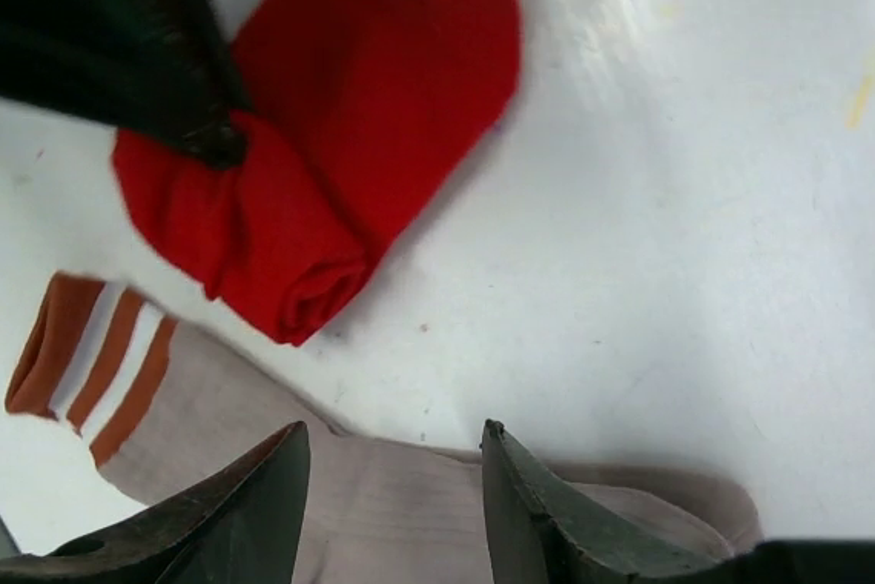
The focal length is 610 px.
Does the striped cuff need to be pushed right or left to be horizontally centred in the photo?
right
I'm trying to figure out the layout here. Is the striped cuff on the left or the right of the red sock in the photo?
left
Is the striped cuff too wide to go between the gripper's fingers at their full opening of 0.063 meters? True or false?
false
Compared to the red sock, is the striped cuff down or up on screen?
down
